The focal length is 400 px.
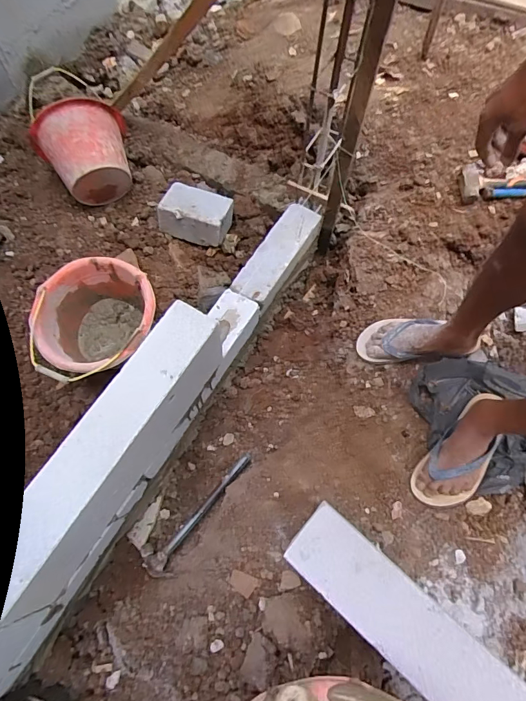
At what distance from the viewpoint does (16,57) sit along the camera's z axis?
4.459 feet

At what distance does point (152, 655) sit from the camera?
799 millimetres

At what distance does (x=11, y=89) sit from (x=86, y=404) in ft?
3.858

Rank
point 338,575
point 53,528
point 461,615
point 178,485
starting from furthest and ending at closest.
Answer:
point 178,485 > point 461,615 > point 53,528 > point 338,575

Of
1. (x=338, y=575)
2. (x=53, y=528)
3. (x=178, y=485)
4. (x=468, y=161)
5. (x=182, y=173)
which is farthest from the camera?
(x=182, y=173)

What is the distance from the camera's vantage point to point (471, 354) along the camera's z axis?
0.912 metres

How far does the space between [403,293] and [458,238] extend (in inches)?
7.92

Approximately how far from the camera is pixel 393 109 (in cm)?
128.1

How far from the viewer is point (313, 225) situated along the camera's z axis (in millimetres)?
1118

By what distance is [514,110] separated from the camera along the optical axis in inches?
19.20

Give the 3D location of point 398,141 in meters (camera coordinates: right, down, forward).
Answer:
(0.416, -0.645, 1.239)

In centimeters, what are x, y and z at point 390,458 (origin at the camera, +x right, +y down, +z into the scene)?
(27.0, 22.9, 85.3)

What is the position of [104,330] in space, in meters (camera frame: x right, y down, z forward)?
(-0.433, -0.054, 1.094)

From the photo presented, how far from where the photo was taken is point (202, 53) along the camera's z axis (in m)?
1.533

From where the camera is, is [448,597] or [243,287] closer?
[448,597]

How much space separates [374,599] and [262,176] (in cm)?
125.9

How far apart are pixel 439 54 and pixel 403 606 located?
5.627 ft

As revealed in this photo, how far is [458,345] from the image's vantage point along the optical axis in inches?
34.23

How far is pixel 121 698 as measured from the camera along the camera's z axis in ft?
2.615

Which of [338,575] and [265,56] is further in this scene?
[265,56]

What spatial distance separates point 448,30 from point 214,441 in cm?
168.3

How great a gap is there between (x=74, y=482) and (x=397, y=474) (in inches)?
24.36

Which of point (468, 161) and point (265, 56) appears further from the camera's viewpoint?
point (265, 56)
